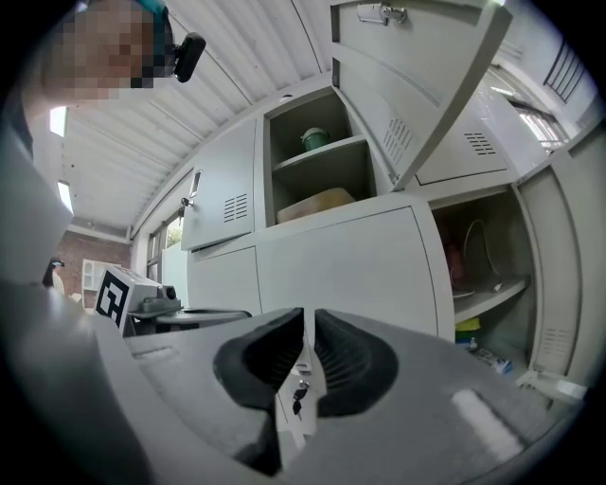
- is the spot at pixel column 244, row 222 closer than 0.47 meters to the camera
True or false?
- true
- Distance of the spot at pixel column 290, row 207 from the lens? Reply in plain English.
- The camera is separated from the spot at pixel column 290, row 207 by 0.273 meters.
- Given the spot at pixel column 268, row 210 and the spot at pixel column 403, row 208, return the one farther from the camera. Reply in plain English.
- In terms of distance to the camera, between the spot at pixel column 268, row 210 and the spot at pixel column 403, row 208 the larger belongs to the spot at pixel column 268, row 210.
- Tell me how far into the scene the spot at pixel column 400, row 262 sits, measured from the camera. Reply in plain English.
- Relative to the camera, the spot at pixel column 400, row 262 sits at a depth of 0.188 meters.
